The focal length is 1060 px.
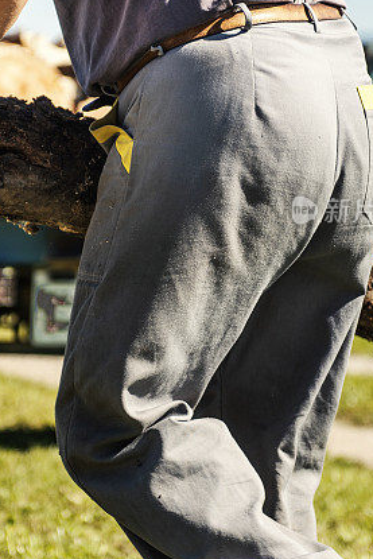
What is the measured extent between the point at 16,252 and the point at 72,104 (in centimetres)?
83

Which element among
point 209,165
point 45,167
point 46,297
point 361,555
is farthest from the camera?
point 46,297

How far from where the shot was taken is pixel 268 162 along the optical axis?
6.13 ft

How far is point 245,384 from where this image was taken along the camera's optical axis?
225 centimetres

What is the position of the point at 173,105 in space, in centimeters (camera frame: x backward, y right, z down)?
(-185, -2, -30)

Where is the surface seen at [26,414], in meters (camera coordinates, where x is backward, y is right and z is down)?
(-6.88, -1.03, 0.87)

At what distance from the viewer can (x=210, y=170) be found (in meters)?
1.83

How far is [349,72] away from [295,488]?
2.96 feet

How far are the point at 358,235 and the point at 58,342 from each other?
12.1ft

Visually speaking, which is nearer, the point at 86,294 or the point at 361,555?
the point at 86,294

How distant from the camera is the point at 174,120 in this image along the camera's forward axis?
185 cm

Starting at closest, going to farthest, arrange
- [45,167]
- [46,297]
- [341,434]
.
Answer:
[45,167] → [46,297] → [341,434]

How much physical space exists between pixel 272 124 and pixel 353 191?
28 cm

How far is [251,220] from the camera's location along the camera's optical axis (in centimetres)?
190

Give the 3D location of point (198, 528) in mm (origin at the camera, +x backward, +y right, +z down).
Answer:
(-1891, 20, 434)

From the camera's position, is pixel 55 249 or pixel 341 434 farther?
pixel 341 434

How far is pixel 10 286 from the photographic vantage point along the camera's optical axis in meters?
5.53

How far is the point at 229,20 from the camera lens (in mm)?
1873

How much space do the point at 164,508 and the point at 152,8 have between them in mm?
886

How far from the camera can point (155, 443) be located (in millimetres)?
1907

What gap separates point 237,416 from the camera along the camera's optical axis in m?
2.27

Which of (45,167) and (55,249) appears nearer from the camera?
(45,167)

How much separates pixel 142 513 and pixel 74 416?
0.22m
